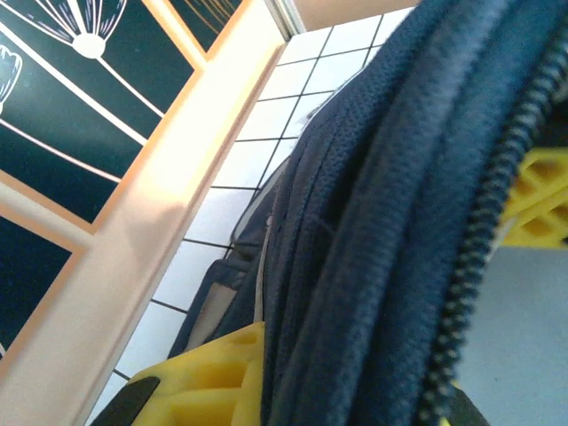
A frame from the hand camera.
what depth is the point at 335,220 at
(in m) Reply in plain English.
Looks like 0.063 m.
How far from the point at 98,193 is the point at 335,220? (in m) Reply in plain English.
That's roughly 0.490 m.
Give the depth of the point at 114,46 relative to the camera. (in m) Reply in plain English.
Depth: 0.480 m.
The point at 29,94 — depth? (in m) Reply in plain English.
Roughly 0.403 m from the viewpoint.
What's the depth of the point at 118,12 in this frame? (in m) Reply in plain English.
Maybe 0.482 m.
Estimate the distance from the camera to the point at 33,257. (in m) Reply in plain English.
It's roughly 0.418 m from the lens.
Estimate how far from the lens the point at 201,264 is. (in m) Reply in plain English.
Depth: 0.496 m.
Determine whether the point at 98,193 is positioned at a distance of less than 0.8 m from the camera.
yes
